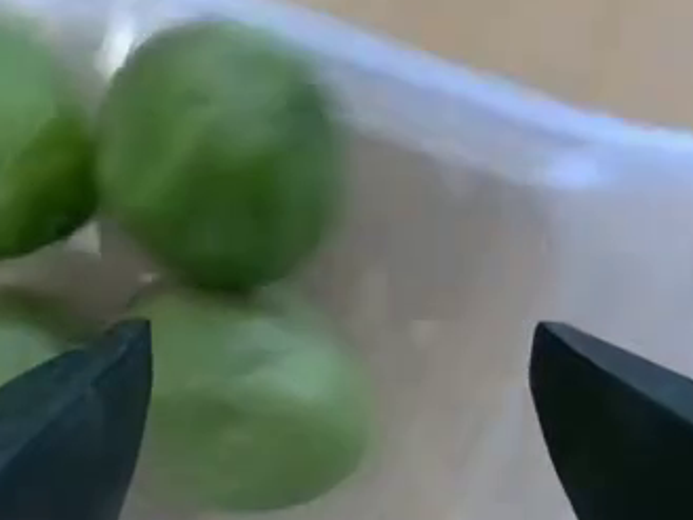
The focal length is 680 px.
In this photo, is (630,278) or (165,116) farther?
(630,278)

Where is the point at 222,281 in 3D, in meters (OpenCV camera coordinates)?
(-0.025, 0.004, 0.134)

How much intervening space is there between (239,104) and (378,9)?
59 mm

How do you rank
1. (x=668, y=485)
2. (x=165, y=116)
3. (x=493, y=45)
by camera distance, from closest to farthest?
(x=668, y=485) → (x=165, y=116) → (x=493, y=45)

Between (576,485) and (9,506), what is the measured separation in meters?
0.072

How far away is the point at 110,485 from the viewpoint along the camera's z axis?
0.303 feet

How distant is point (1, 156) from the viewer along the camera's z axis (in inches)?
4.51

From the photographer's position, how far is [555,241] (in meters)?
0.176

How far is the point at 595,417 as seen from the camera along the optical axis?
89mm

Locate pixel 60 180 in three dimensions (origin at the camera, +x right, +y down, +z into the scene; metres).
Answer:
(-0.054, -0.015, 0.121)

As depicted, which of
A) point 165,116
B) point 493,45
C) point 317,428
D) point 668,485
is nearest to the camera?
point 668,485

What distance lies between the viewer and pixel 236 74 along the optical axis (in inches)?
4.71

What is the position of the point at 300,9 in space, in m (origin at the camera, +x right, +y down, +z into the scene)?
(-0.011, -0.059, 0.158)

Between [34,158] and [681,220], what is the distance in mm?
151

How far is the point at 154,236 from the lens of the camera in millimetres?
123

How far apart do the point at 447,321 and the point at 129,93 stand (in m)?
0.098

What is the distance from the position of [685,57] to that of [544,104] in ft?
0.113

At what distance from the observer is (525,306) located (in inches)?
7.04

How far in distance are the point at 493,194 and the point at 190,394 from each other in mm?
88

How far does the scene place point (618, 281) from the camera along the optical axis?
180mm

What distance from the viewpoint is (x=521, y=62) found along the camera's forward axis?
0.166 m

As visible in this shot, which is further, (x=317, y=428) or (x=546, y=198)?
(x=546, y=198)

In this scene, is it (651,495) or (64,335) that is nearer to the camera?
(651,495)
